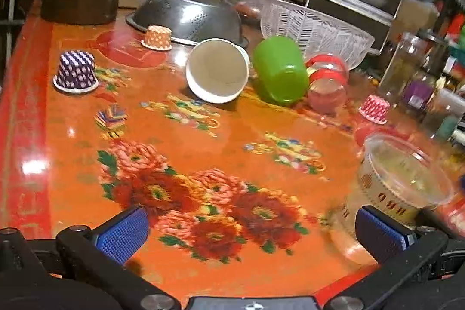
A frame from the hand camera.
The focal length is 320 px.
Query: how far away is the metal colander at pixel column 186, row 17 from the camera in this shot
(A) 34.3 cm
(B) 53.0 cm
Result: B
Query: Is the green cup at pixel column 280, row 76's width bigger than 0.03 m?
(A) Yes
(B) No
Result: A
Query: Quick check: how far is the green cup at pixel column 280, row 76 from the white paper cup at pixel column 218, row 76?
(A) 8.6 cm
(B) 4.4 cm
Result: A
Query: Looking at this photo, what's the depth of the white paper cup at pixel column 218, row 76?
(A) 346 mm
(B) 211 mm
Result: A
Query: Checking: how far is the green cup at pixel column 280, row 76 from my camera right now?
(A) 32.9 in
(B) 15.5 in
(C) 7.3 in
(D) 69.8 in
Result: B
